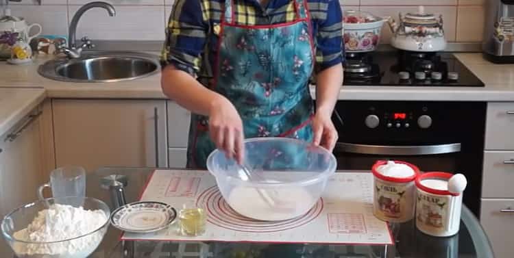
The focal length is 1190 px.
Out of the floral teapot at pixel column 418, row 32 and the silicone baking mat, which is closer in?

The silicone baking mat

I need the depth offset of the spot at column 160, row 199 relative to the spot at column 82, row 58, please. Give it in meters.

-1.71 m

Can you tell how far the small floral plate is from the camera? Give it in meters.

2.71 m

